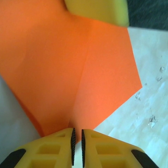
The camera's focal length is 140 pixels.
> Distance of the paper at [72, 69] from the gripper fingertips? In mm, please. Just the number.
45
